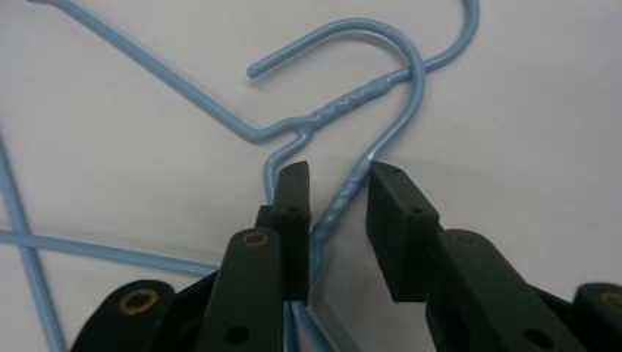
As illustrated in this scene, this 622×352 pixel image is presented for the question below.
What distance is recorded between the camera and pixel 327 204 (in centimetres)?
11.3

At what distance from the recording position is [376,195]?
86 mm

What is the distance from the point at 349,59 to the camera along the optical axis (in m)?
0.122

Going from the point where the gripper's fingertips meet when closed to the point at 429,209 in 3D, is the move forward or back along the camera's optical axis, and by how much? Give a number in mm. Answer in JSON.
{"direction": "back", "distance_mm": 42}

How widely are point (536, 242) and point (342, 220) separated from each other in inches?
2.45

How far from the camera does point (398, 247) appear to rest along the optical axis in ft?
0.236

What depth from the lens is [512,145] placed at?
108 mm

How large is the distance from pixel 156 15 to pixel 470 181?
14.4 centimetres

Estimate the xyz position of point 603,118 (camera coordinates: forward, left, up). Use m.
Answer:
(0.105, -0.097, 0.019)

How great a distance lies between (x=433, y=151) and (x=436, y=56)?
36 mm

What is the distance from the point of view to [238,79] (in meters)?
0.127

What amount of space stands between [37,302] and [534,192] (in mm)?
183

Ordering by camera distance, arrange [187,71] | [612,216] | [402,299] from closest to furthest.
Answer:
[402,299] → [612,216] → [187,71]

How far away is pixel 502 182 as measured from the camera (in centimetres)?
10.6

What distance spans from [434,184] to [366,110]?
0.117ft

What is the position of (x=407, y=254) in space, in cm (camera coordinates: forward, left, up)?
(7.1, -2.1, -1.7)

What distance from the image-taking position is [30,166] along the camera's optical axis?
13.3 cm

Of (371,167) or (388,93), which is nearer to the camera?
(371,167)

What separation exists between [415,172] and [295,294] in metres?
0.061

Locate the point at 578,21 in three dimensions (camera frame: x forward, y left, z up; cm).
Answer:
(11.2, -9.5, 5.5)

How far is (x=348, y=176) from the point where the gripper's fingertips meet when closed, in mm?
8

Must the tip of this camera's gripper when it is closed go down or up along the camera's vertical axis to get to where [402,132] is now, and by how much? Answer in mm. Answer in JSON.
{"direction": "up", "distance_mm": 22}

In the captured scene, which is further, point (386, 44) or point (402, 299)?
point (386, 44)

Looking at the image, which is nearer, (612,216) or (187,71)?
(612,216)

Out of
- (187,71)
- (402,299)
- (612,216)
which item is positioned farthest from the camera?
(187,71)

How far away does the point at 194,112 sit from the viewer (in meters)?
0.127

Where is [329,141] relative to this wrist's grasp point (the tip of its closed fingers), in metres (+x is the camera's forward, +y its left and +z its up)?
(0.005, 0.002, 0.019)
